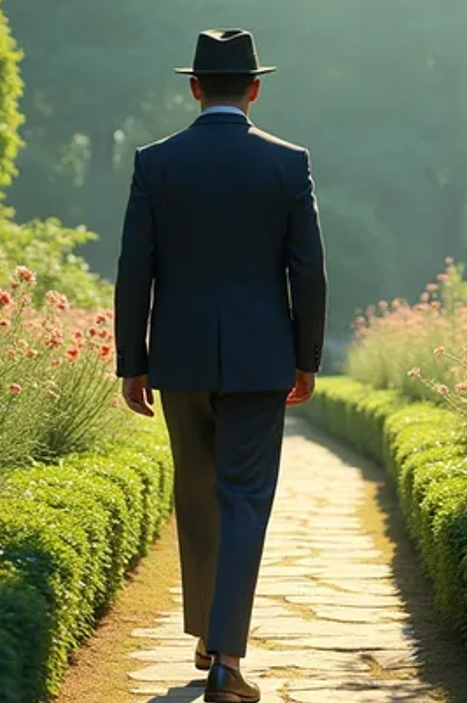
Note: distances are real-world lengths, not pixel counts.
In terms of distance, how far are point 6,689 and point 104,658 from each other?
467 cm

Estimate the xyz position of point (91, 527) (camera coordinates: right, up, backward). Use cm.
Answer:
(-56, -69, -1167)

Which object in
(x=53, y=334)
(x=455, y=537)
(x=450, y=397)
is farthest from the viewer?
(x=450, y=397)

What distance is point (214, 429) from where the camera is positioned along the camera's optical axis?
406 inches

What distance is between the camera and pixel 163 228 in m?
10.2

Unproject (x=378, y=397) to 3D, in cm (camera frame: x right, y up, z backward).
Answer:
(154, -49, -3163)

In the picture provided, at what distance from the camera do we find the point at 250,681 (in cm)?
1071

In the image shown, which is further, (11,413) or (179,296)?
(11,413)

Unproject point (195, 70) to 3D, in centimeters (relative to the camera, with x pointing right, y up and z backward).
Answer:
(-13, 98, -1035)

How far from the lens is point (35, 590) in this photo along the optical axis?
9024 millimetres

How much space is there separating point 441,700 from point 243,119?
214 centimetres

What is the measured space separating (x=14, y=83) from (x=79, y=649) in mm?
21789

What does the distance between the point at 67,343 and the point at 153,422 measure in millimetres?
4930

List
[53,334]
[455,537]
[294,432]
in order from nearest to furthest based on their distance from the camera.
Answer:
[455,537]
[53,334]
[294,432]

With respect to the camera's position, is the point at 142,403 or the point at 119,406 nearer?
the point at 142,403

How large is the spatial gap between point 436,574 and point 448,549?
3.38ft

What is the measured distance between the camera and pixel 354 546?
17.9 m

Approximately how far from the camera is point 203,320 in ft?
32.8

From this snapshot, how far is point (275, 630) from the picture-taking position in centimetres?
1266

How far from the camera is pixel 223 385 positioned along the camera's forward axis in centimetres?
984

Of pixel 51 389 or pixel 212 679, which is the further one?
pixel 51 389

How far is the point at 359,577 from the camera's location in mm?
15590

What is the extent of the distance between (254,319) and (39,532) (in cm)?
123
